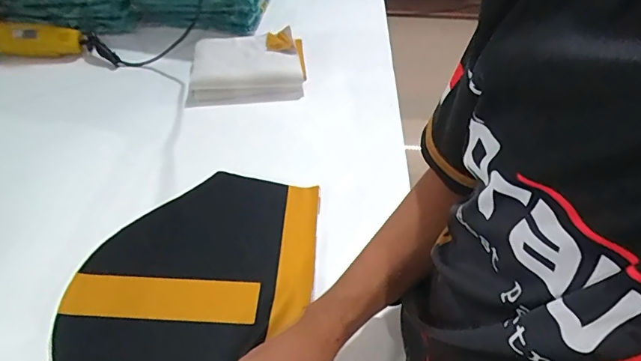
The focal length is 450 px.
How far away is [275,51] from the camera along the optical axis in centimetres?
85.6

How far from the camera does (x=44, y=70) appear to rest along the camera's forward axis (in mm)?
965

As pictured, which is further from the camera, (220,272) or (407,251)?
(220,272)

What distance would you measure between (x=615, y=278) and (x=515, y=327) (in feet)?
0.189

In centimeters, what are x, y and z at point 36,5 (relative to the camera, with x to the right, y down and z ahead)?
(-66.1, -40.6, 103.5)

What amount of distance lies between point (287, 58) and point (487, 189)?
2.206 feet

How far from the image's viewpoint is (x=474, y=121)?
27.1 cm

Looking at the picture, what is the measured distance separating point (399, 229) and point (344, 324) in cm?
11.3

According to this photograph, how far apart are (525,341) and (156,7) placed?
39.07 inches

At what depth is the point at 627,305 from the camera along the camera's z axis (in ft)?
0.522

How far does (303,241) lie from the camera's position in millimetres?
603

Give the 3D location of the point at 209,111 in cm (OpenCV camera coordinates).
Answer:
(-21.1, -13.1, 84.4)

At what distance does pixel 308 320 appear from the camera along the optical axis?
0.443 m

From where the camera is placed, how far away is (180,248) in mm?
666

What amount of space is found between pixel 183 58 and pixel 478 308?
845 mm

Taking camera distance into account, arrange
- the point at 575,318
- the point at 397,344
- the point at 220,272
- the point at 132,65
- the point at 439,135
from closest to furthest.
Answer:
the point at 575,318 → the point at 439,135 → the point at 397,344 → the point at 220,272 → the point at 132,65

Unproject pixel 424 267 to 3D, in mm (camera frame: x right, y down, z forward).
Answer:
(106, 88, 451)

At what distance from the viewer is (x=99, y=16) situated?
984 millimetres

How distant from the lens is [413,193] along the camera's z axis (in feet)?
1.598

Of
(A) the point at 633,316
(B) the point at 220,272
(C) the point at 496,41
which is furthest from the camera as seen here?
(B) the point at 220,272

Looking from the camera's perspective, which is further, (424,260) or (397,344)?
(397,344)

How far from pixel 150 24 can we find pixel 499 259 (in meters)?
0.961

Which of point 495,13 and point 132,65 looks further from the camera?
point 132,65
